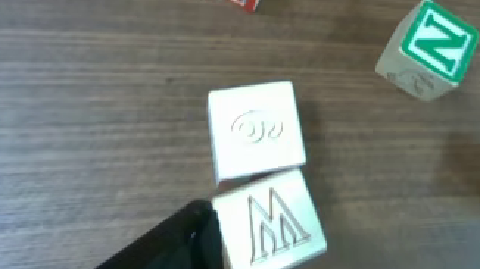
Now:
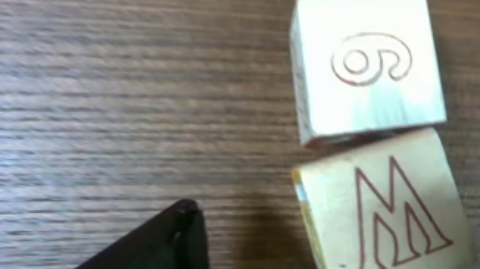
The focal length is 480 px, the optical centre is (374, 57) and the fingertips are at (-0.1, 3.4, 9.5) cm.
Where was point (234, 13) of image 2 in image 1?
[167, 97]
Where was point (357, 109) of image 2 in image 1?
[248, 159]
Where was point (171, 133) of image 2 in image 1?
[125, 183]
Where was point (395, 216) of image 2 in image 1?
[274, 223]
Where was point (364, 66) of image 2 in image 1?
[252, 132]
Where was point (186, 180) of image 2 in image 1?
[139, 214]
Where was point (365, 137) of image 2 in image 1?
[255, 176]
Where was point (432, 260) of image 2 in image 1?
[297, 248]
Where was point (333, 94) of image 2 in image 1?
[233, 150]
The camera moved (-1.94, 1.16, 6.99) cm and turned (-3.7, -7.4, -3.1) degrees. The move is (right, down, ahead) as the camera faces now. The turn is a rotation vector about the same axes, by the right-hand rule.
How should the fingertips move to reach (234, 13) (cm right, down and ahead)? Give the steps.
In image 1: (167, 97)
Lens distortion: small
Without the rotation = (167, 97) rotated by (3.7, 7.4, 3.1) degrees = (236, 56)
Parallax in y = 56 - 13 = 43 px
Pixels from centre = 56 - 57 = -1 px
Depth = (focal length * move down - pixels from centre * move ahead) / parallax = (480 * 1.16 - (-1) * 6.99) / 43 = (556.8 - (-6.99)) / 43 = 563.79 / 43 = 13.1 cm
Right of the camera = (x - centre x) * depth / focal length = (234 - 374) * 13.1 / 480 = -3.8 cm
Down from the camera = (y - centre y) * depth / focal length = (13 - 57) * 13.1 / 480 = -1.2 cm
Offset = (right, down, depth) - fingertips = (-3.8, -1.2, 13.1) - (-0.1, 3.4, 9.5) = (-3.7, -4.6, 3.6) cm
Would the fingertips close on that exact spot? no
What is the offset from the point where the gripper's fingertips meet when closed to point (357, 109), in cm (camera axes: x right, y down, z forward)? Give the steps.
In image 1: (248, 159)
Lens distortion: small
Without the rotation = (248, 159) rotated by (3.7, 7.4, 3.1) degrees = (309, 120)
Parallax in x = 309 - 357 = -48 px
Pixels from centre = 309 - 374 = -65 px
Depth = (focal length * move right - pixels from centre * move ahead) / parallax = (480 * (-1.94) - (-65) * 6.99) / (-48) = (-931.2 - (-454.35)) / (-48) = -476.85 / (-48) = 9.9 cm
Right of the camera = (x - centre x) * depth / focal length = (357 - 374) * 9.9 / 480 = -0.4 cm
Down from the camera = (y - centre y) * depth / focal length = (109 - 57) * 9.9 / 480 = 1.1 cm
Offset = (right, down, depth) - fingertips = (-0.4, 1.1, 9.9) - (-0.1, 3.4, 9.5) = (-0.3, -2.3, 0.4) cm
Would the fingertips close on that exact spot? no
